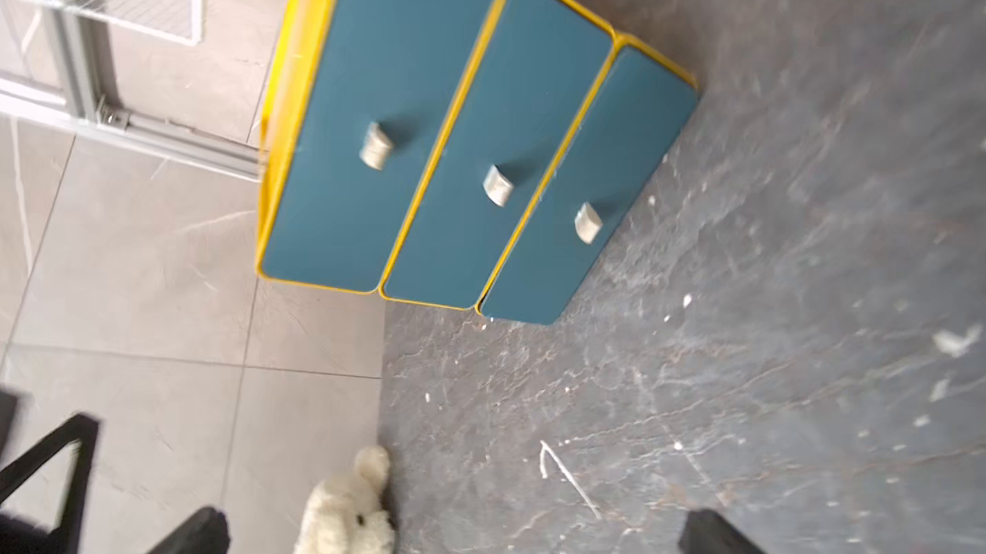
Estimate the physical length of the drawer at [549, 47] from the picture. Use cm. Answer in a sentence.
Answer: It measures roughly 17.9cm.
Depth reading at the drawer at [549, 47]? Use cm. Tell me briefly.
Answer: Roughly 23.7cm from the viewpoint.
